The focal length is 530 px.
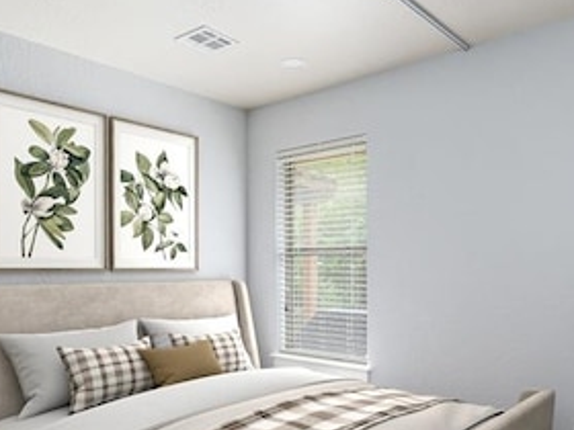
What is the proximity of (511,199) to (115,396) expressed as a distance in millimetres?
2427

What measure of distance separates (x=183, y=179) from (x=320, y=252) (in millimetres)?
1157

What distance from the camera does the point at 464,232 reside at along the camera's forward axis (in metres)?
3.19

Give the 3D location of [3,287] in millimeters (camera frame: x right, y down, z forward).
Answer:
(-1542, 412, 2868)

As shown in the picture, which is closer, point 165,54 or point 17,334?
point 17,334

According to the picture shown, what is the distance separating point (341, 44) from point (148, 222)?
1.71 meters

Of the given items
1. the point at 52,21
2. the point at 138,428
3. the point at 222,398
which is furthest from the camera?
the point at 52,21

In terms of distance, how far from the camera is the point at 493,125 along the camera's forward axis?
10.3ft

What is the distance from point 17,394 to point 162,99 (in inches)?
85.9

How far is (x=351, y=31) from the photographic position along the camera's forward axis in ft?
10.2

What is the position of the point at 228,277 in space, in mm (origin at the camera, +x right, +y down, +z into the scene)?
(-470, 529, 4243)

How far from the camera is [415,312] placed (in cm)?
335

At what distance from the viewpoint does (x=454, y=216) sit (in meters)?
3.24

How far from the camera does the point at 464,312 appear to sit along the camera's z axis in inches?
123

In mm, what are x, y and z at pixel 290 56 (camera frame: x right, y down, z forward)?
(23, -964, 3440)

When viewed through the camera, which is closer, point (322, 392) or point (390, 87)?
point (322, 392)

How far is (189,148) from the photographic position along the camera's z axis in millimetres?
4024

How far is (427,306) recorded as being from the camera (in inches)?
130

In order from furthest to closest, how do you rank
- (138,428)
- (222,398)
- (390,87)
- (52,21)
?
(390,87)
(52,21)
(222,398)
(138,428)

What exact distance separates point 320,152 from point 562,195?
5.77 feet

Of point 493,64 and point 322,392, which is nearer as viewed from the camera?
point 322,392

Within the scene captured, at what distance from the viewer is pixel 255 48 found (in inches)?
131

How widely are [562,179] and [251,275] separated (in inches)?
96.5
